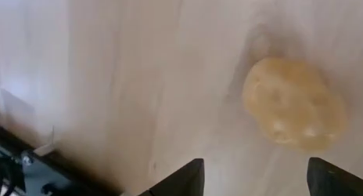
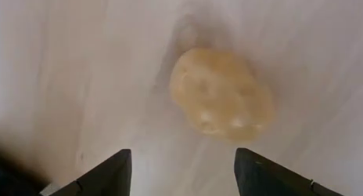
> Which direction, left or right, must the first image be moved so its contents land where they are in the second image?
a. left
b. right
a. left
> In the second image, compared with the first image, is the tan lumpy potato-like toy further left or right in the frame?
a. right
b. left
b. left
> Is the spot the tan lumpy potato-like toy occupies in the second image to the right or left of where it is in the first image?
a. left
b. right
a. left
